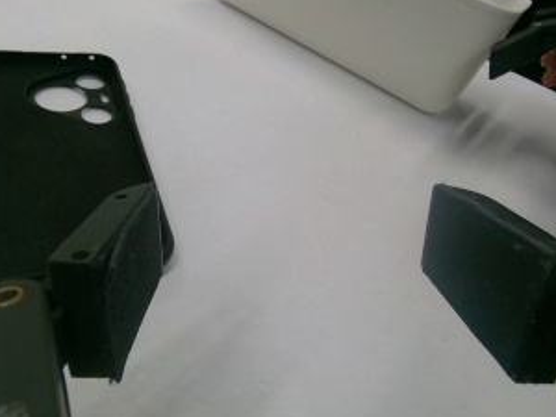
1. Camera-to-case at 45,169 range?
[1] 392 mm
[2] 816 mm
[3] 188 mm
3
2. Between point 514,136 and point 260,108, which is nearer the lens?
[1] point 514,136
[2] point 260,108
2
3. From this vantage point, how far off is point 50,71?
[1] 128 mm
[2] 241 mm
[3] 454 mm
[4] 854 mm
2
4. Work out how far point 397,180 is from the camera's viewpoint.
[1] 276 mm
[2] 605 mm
1
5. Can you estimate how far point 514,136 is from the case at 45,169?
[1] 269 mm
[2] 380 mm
2
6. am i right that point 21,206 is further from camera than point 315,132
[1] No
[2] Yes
1
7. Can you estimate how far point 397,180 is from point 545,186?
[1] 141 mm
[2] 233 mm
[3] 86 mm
1
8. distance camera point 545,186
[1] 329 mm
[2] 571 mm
1
